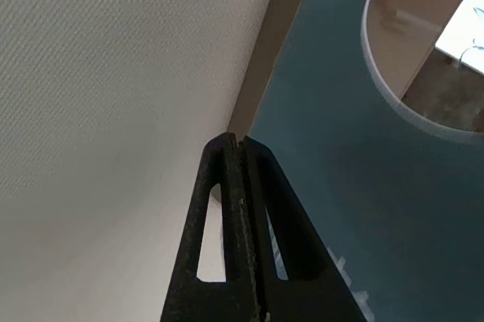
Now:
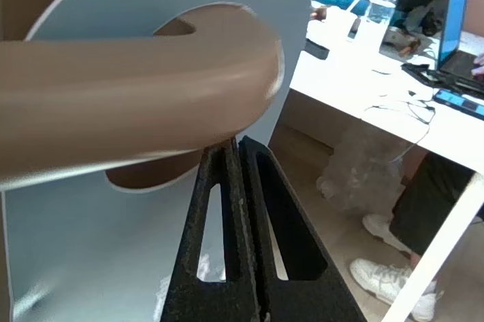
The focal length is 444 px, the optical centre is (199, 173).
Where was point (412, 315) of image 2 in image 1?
hidden
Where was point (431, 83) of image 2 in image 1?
out of view
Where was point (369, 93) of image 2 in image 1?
[472, 33]
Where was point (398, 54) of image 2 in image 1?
out of view
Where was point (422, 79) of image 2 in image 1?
out of view
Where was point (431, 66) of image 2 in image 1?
out of view
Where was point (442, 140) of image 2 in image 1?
out of view
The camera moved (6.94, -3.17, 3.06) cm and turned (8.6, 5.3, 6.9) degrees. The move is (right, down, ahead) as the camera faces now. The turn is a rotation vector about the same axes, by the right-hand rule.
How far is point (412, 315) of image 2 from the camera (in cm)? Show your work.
In image 1: hidden, so can't triangulate
Depth ≈ 133.0 cm
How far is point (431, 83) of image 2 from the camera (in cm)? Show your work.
In image 1: out of view, so can't triangulate
Depth ≈ 95.5 cm
